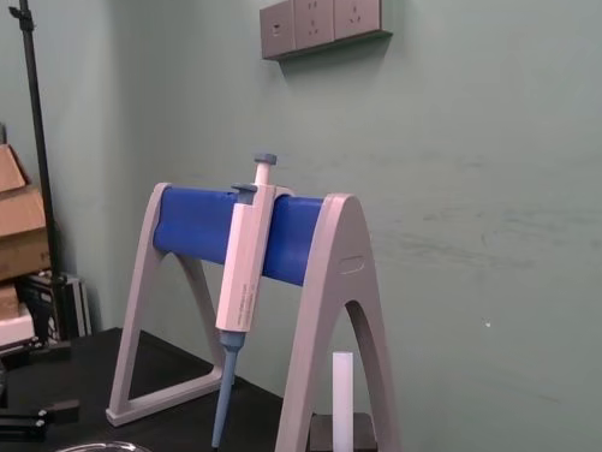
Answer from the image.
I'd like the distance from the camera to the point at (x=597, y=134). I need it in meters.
0.56

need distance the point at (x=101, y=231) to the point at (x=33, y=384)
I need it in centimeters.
95

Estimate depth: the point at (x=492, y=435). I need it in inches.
27

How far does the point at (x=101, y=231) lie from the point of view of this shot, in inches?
60

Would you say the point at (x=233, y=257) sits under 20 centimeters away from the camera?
no

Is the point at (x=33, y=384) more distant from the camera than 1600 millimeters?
no

